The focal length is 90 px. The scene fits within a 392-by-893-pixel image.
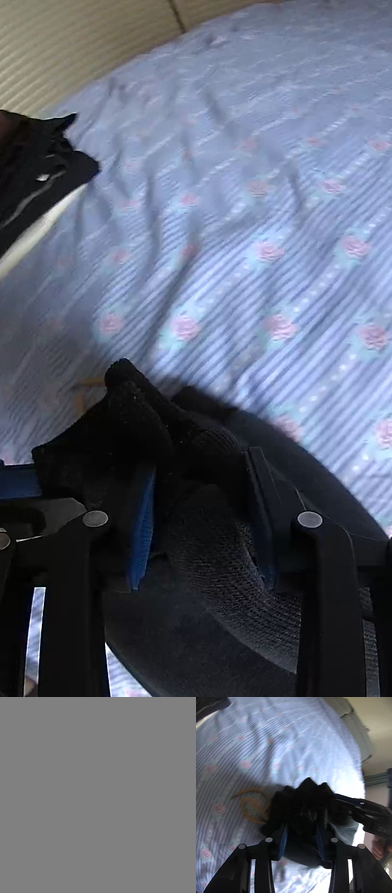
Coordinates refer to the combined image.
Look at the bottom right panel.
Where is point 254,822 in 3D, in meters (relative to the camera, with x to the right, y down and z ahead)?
(-0.066, 0.045, 0.138)

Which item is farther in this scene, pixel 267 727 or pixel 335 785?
pixel 335 785

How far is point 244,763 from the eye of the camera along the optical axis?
0.460 ft

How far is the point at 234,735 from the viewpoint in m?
0.128

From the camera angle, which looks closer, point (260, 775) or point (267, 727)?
point (260, 775)

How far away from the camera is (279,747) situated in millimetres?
194

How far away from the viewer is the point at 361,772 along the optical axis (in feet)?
3.530

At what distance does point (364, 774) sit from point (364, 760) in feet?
2.303

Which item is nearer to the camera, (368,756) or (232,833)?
(232,833)

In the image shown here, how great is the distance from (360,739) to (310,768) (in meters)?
1.575

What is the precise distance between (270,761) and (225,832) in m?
0.154

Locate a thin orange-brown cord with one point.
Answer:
[249,805]

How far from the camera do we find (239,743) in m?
0.136

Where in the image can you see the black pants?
(302, 800)

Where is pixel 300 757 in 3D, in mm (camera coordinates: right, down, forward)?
(16, -103, 234)

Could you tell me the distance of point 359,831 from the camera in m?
0.492

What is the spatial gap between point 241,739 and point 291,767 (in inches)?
5.23

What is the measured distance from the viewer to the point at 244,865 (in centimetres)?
4.3

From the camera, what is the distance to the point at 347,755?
0.628 metres
